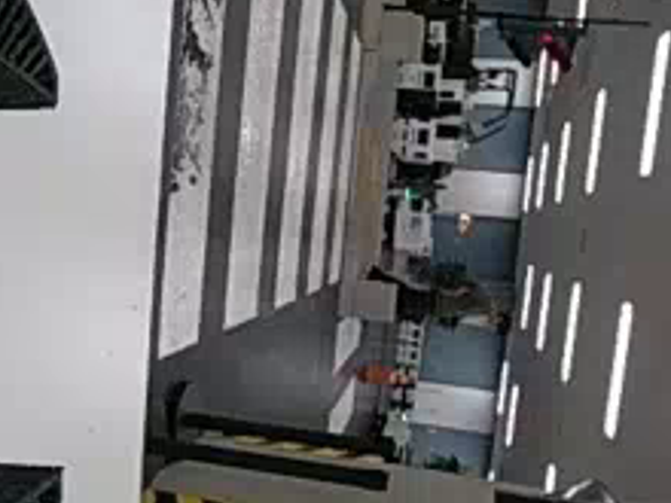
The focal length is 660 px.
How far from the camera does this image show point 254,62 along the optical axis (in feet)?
10.54

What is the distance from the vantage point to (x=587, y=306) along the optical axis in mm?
7758

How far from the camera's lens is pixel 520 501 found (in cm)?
146.3

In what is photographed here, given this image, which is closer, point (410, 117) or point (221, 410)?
point (221, 410)

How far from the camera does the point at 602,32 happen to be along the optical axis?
877.9cm

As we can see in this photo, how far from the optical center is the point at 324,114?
4924mm

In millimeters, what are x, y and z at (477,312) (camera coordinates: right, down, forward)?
(2843, 1241, 13501)

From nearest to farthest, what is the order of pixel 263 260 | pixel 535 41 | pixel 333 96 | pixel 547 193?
pixel 263 260 < pixel 333 96 < pixel 535 41 < pixel 547 193

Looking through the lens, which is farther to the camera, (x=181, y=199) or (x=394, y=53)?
(x=394, y=53)

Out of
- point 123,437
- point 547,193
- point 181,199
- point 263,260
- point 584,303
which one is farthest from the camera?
point 547,193

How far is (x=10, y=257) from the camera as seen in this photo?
1.240 feet

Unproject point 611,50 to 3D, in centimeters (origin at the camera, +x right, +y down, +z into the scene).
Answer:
(326.0, -238.6, 810.3)

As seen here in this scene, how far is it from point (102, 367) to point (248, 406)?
10.910 ft

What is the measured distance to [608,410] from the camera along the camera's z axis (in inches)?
245.40

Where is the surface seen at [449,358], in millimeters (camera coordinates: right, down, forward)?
(2416, 2285, 14176)

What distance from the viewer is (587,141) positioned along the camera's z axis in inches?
348.71

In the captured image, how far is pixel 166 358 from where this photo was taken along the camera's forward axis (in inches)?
97.96

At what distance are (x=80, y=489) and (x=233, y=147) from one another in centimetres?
264.7

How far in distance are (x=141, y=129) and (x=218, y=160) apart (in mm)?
2350

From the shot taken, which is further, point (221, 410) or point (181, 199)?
point (221, 410)

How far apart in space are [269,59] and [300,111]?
77.6cm

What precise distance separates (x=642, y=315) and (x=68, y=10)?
19.618ft

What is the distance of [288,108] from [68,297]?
357.7cm
